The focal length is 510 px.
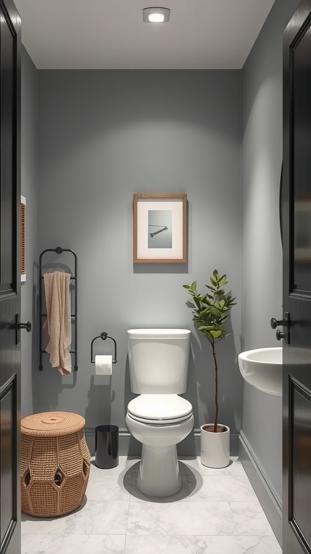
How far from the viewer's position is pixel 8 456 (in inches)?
63.6

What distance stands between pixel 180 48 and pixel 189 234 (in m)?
1.13

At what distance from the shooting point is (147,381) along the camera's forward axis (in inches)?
126

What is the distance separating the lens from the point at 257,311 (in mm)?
2883

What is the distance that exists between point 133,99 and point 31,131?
27.3 inches

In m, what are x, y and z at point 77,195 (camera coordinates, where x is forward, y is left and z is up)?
(3.38, 0.51, 0.54)

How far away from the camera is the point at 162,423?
8.82 ft

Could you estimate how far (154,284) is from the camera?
3400 mm

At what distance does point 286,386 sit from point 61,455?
4.38ft

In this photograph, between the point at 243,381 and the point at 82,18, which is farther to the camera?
the point at 243,381

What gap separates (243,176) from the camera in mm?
3312

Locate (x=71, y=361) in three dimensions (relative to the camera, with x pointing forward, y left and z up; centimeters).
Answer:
(336, 55, -55)

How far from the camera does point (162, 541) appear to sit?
7.68 ft

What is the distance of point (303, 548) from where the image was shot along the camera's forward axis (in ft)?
4.99

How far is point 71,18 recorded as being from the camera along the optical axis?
2.67 metres

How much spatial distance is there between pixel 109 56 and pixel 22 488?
2.50 meters

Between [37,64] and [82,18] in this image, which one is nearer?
[82,18]

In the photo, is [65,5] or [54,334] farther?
[54,334]

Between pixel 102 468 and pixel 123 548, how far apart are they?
36.8 inches

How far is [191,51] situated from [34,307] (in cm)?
185

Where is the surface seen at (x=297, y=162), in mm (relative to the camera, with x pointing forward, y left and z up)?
(1625, -448, 363)
